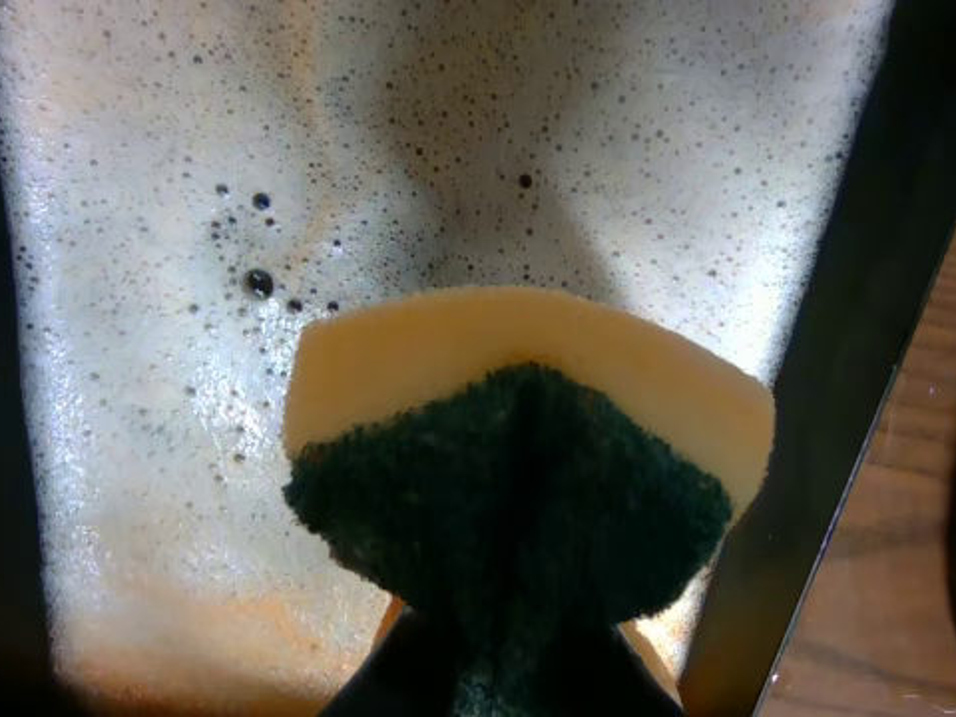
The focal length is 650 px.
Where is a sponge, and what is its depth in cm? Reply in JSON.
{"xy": [530, 441], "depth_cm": 6.9}
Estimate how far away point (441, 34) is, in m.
0.129
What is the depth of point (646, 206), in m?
0.142
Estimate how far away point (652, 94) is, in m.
0.134
